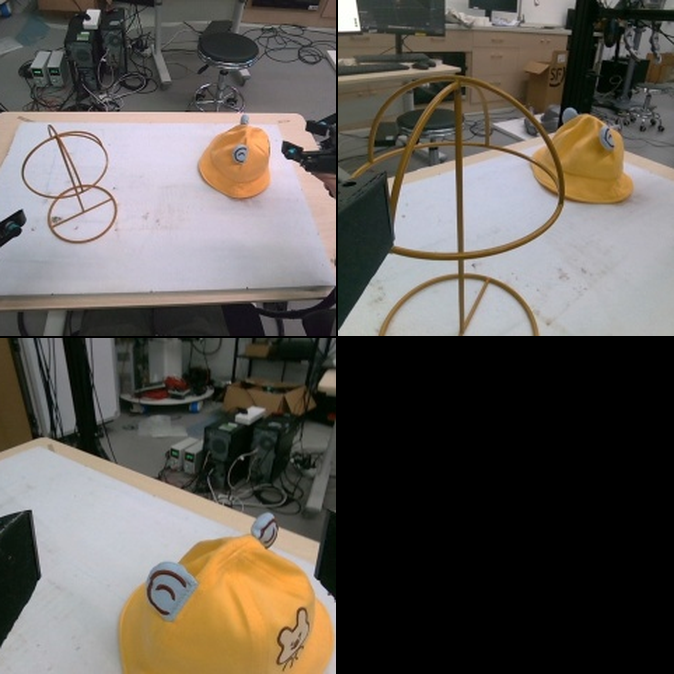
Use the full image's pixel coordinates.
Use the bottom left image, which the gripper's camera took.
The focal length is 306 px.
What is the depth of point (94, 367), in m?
2.32
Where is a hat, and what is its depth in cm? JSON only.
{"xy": [226, 617], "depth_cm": 22.4}
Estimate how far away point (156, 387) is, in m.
2.97
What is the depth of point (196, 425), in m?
2.68
